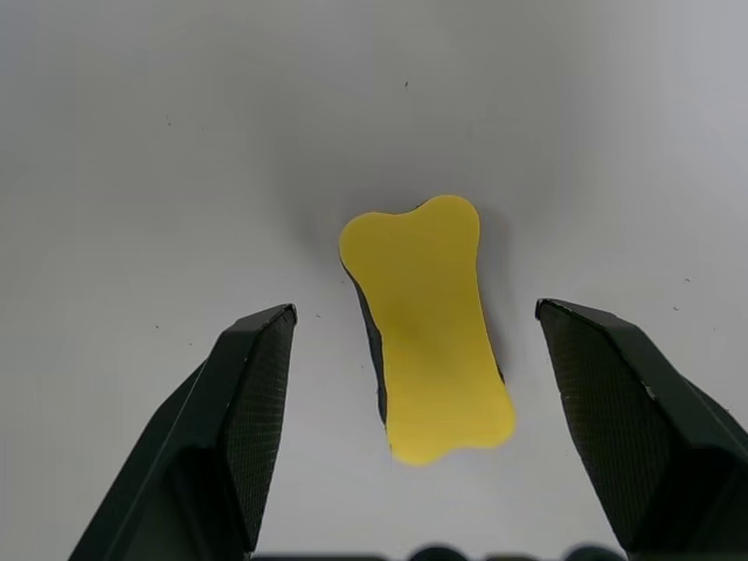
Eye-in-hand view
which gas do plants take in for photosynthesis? Carbon dioxide.
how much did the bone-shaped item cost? Can't tell from a photo.
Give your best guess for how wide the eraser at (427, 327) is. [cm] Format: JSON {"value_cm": 3.2}
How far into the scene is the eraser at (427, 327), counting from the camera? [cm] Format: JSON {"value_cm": 12.1}
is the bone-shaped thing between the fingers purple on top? No, its top is yellow.
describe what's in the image A yellow-topped, bone-shaped object with dark sides sits on a pale grey surface between two black gripper fingers.
